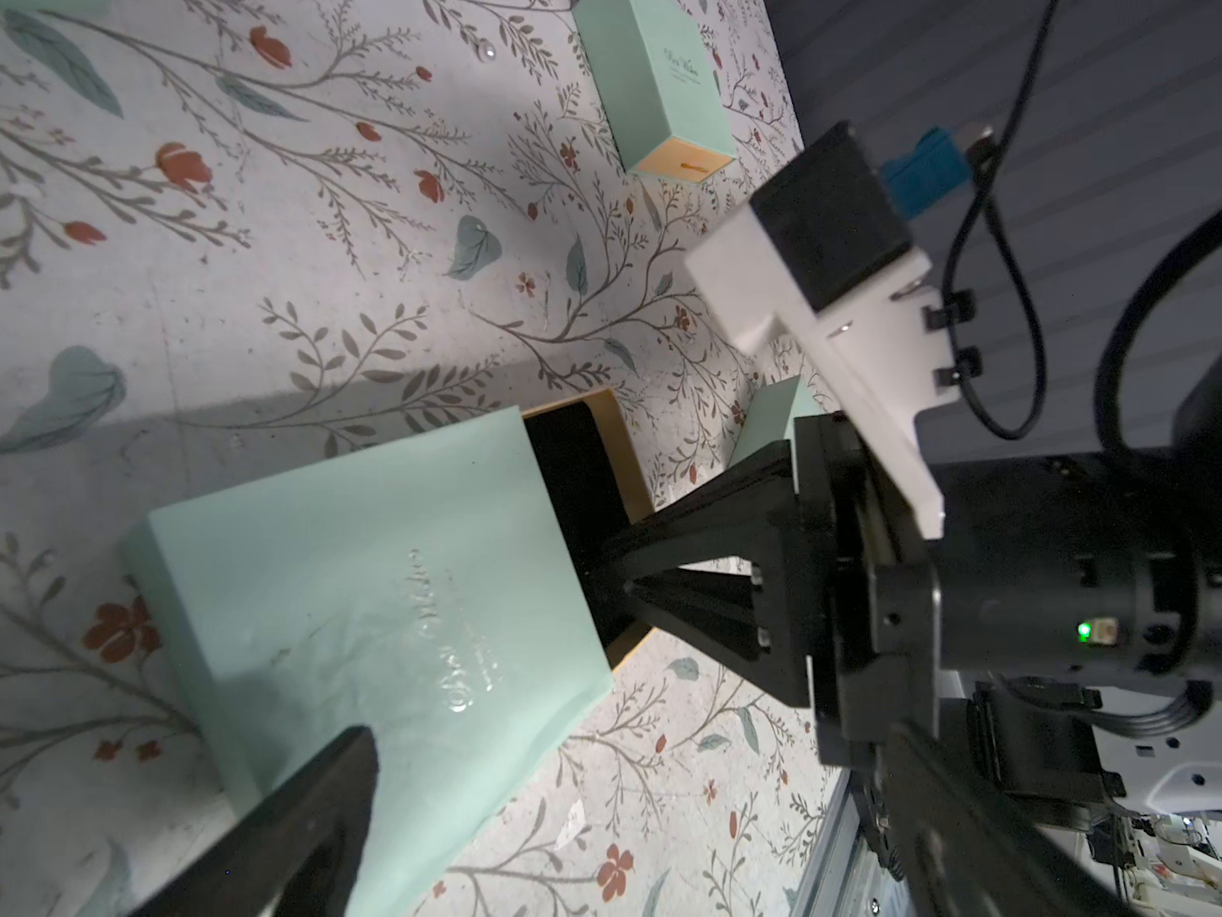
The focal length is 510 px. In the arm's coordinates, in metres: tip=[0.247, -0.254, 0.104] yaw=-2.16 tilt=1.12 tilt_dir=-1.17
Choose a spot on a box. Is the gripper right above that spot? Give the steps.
Box: at (651, 62)
Spot straight below the gripper: (472, 733)
Offset right in the image ≈ 0.068 m
Offset up in the image ≈ 0.305 m
Image right, in the arm's axes = (cos(yaw), sin(yaw)) = (cos(-2.16), sin(-2.16)) = (-0.556, -0.831)
Image up, in the arm's axes = (-sin(yaw), cos(yaw)) = (0.831, -0.556)
Move = offset right × image right + offset up × image up = 0.068 × (-0.556, -0.831) + 0.305 × (0.831, -0.556) = (0.216, -0.226) m
Goal = tip + move = (0.247, -0.254) + (0.216, -0.226) = (0.463, -0.480) m
Distance to move = √(0.216² + (-0.226)²) = 0.313 m
Lined up (within 0.02 m)? 0.313 ≥ 0.02, so no
